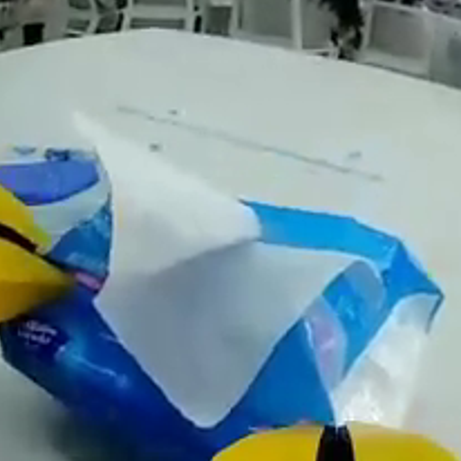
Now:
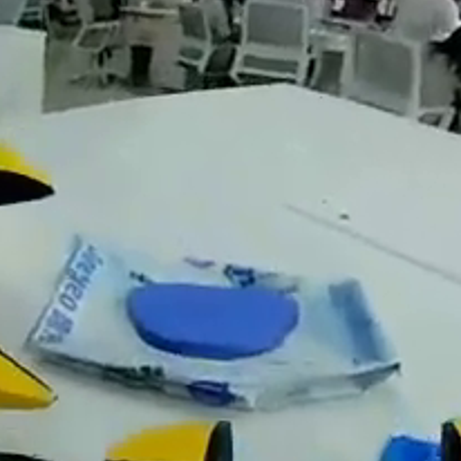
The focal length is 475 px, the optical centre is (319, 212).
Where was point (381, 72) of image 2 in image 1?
[264, 19]
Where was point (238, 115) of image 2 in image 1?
[105, 55]
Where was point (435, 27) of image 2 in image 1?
out of view
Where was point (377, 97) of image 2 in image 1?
[263, 45]
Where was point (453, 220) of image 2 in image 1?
[297, 115]
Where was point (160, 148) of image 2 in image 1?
[26, 86]
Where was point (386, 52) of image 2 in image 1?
out of view
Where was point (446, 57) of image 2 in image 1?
out of view
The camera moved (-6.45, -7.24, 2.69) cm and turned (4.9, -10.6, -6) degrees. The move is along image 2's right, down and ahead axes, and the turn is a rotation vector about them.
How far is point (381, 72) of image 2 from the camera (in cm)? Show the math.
Same point in image 1: (264, 19)
Lens distortion: too large to triangulate
Depth by eye ≈ 237.9 cm
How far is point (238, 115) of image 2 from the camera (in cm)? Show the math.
Same point in image 1: (105, 55)
Lens distortion: too large to triangulate
Depth by eye ≈ 78.4 cm
